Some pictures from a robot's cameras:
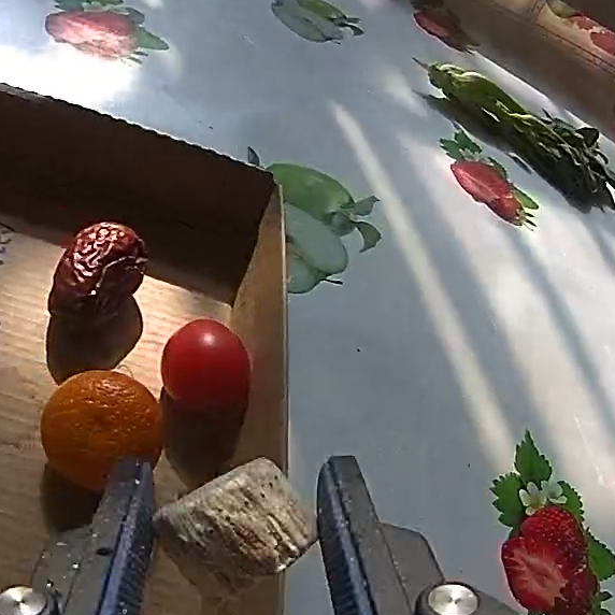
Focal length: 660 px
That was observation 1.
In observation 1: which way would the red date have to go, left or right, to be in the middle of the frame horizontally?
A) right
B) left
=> A
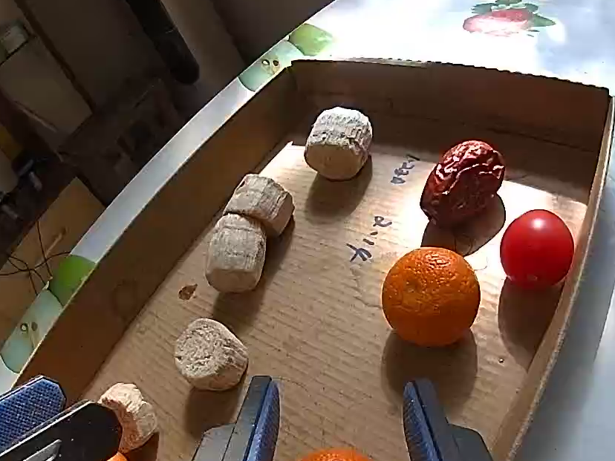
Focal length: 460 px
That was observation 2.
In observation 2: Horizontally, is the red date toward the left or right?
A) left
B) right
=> B
